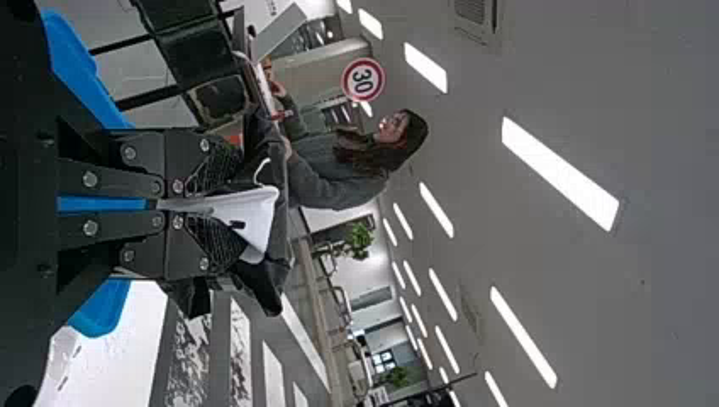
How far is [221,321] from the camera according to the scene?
274.8cm

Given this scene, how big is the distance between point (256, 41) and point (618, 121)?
6.452 feet

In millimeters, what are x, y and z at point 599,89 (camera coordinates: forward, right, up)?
(2116, 1362, 657)

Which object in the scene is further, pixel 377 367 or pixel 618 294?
pixel 377 367

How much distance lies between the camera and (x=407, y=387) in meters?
7.514

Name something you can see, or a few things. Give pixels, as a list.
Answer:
- white label [245,216]

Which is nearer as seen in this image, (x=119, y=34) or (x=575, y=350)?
(x=119, y=34)

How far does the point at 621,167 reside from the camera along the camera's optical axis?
6.974 ft

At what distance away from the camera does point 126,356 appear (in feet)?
1.538

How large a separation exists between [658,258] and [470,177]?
2.148m

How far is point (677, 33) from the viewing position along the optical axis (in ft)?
5.377

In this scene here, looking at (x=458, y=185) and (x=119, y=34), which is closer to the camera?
(x=119, y=34)

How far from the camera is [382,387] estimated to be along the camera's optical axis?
7.453 m

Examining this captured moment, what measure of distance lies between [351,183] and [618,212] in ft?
5.674

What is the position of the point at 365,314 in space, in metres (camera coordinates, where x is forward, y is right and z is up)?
(7.841, 0.017, -2.400)

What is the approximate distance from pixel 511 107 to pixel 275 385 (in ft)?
10.837

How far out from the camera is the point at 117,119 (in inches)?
20.31

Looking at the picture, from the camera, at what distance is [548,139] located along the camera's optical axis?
267.9 centimetres
